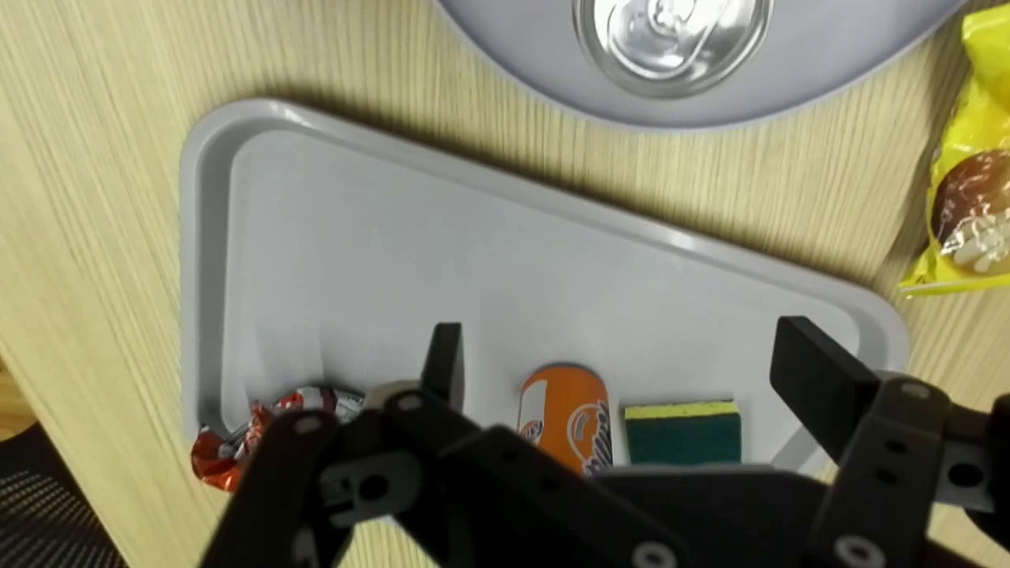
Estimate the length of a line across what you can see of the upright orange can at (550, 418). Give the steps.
Real size ≈ 5.4 cm
Opposite edges: (518, 418), (610, 418)
Size in pixels = 610 - 518 = 92 px
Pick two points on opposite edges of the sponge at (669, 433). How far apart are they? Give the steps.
Real size ≈ 7.2 cm
Opposite edges: (625, 436), (741, 430)
Size in pixels = √((741 - 625)² + (436 - 430)²) = 116 px
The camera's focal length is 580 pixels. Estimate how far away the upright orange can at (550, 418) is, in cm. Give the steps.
Distance from the camera = focal length × real size / size in pixels = 580 × 5.4 / 92 = 34.0 cm
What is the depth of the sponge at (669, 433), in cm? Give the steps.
Distance from the camera = focal length × real size / size in pixels = 580 × 7.2 / 116 = 36.0 cm
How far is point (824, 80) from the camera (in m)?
0.257
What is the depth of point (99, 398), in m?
0.404
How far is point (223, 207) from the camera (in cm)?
31.4
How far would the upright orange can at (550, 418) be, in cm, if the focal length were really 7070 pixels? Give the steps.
Distance from the camera = focal length × real size / size in pixels = 7070 × 5.4 / 92 = 415.0 cm
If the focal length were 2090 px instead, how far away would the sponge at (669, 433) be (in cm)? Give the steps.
Distance from the camera = focal length × real size / size in pixels = 2090 × 7.2 / 116 = 129.7 cm
